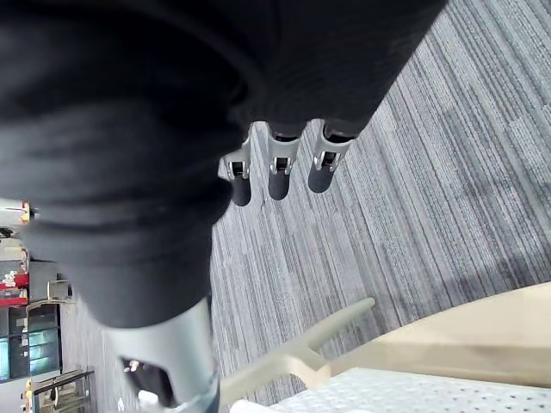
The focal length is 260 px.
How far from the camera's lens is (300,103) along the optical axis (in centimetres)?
6.9

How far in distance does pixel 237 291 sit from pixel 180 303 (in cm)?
108.8

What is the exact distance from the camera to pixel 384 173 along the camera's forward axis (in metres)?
0.629

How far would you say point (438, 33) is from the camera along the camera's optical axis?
1.773 ft

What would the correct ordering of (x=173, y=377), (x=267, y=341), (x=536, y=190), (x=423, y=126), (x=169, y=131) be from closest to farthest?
1. (x=169, y=131)
2. (x=173, y=377)
3. (x=536, y=190)
4. (x=423, y=126)
5. (x=267, y=341)

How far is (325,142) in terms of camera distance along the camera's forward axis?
0.446 ft

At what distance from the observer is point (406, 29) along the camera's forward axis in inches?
2.15

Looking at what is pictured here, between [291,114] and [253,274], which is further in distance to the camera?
[253,274]

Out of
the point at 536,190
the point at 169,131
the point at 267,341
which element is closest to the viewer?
the point at 169,131

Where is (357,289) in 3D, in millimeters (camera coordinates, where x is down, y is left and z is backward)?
(188, -235, -686)

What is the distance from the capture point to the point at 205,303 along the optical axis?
7.5cm

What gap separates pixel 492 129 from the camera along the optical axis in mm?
481

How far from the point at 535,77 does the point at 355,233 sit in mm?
450

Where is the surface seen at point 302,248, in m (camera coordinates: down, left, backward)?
(0.096, -0.108, -0.831)

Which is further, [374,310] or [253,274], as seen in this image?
[253,274]

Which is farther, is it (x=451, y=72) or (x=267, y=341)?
(x=267, y=341)

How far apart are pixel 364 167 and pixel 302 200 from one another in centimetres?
22.5

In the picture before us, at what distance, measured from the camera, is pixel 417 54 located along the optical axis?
22.56 inches

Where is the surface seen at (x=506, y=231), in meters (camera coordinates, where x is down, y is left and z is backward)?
(0.024, -0.431, -0.467)

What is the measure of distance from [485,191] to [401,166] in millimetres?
166

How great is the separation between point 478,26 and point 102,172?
72.5 centimetres

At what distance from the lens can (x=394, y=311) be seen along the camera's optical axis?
0.613 meters

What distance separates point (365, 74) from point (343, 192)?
0.675m
